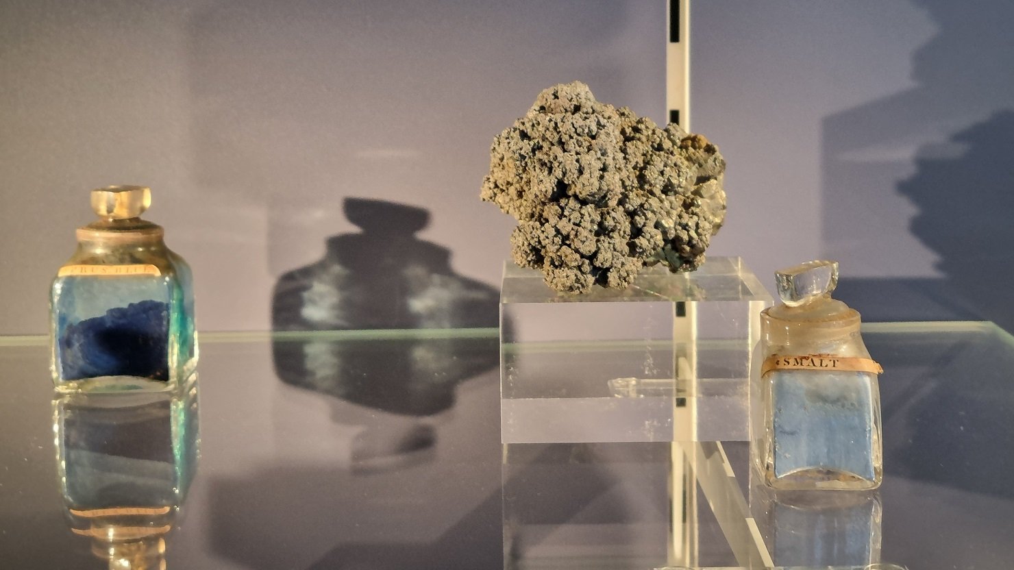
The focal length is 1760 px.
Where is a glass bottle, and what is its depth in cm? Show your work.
Position in the image: (813, 388)
Opposite edges: (805, 263), (821, 488)
Size in the image = sqrt((821 - 805)^2 + (488 - 263)^2) = 226 px
Physical size ≈ 13.9 cm
Distance from the camera = focal length * physical size / size in the image = 1760 * 13.9 / 226 = 108.2 cm
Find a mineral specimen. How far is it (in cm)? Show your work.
Position in the image: (603, 191)
Opposite edges: (490, 164), (723, 217)
Size in the image = sqrt((723 - 490)^2 + (217 - 164)^2) = 239 px
Physical size ≈ 16.2 cm
Distance from the camera = focal length * physical size / size in the image = 1760 * 16.2 / 239 = 119.3 cm
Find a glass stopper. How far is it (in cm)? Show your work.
Position in the image: (806, 281)
Opposite edges: (777, 291), (836, 271)
Size in the image = sqrt((836 - 777)^2 + (291 - 271)^2) = 62 px
Physical size ≈ 3.8 cm
Distance from the camera = focal length * physical size / size in the image = 1760 * 3.8 / 62 = 107.9 cm
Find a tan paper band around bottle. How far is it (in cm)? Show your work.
Position in the image: (821, 363)
Opposite edges: (762, 364), (882, 368)
Size in the image = sqrt((882 - 762)^2 + (368 - 364)^2) = 120 px
Physical size ≈ 7.4 cm
Distance from the camera = focal length * physical size / size in the image = 1760 * 7.4 / 120 = 108.5 cm
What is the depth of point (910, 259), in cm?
143.8
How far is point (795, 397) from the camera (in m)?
1.081
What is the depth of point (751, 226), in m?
1.427
